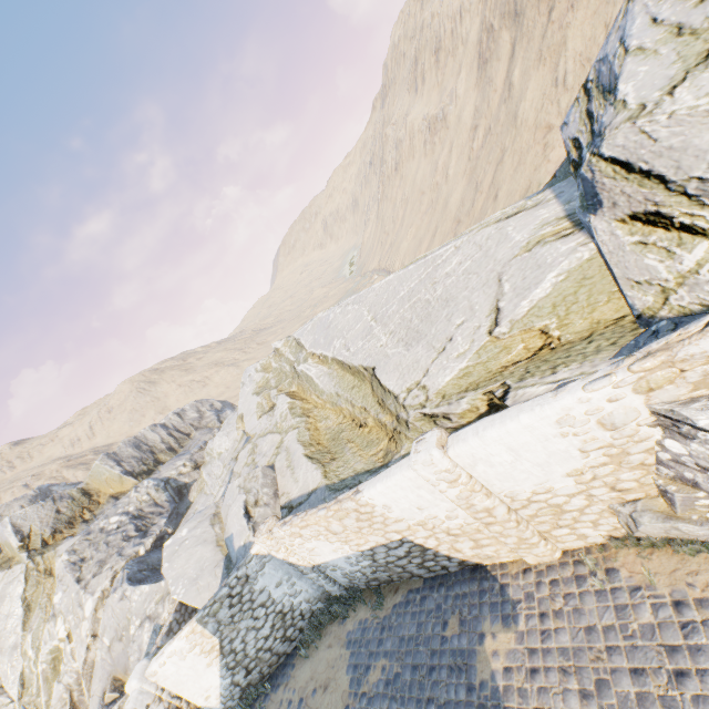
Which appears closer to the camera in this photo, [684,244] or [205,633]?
[684,244]

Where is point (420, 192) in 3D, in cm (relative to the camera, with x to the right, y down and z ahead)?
(1054, -2595, 5669)

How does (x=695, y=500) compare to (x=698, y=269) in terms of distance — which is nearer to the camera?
(x=695, y=500)

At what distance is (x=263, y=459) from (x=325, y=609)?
6.59 meters

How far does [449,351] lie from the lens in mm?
8602

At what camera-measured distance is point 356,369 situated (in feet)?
39.7

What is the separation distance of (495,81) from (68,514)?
5881 cm

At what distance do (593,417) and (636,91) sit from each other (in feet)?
15.8

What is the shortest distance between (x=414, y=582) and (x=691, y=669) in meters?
5.44

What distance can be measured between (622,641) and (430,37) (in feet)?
290

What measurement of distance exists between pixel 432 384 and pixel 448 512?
9.48 ft

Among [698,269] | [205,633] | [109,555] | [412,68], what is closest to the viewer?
[698,269]

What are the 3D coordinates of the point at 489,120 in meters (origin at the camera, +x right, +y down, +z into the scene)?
(15.31, -26.64, 40.31)

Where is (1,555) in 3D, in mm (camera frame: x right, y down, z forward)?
(-26469, 15084, 26594)

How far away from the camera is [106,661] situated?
613 inches

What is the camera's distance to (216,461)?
21.5 m

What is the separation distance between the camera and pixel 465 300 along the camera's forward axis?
8.73 metres

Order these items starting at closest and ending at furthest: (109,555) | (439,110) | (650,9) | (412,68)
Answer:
(650,9) < (109,555) < (439,110) < (412,68)

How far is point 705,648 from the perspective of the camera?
172 inches

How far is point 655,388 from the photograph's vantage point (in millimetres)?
4230

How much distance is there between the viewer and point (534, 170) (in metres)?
28.2

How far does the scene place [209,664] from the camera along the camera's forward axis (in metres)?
10.5

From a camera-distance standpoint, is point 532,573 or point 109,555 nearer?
point 532,573
